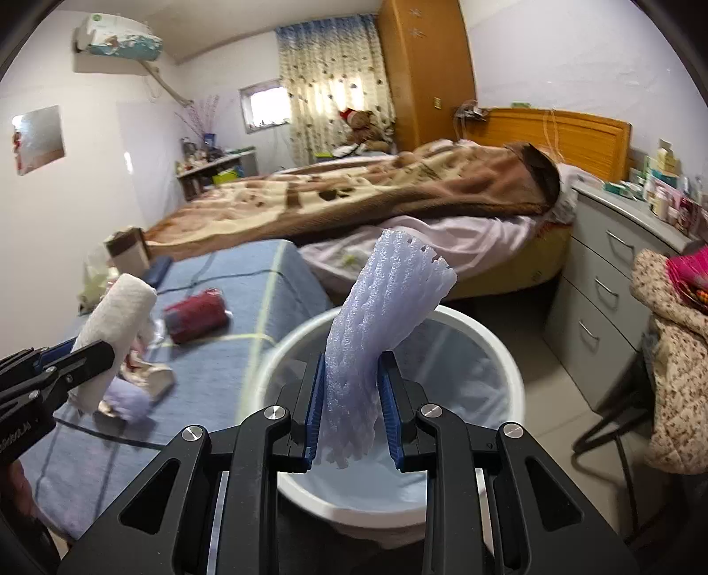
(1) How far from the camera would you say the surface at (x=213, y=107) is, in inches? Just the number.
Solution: 83
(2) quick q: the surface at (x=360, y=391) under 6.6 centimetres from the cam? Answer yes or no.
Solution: no
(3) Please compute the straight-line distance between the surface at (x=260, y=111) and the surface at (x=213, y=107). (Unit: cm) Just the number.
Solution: 53
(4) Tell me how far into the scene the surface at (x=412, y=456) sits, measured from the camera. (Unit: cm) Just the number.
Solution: 6
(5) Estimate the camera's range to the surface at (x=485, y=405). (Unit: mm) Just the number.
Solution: 230
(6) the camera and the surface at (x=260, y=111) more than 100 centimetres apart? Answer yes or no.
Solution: yes
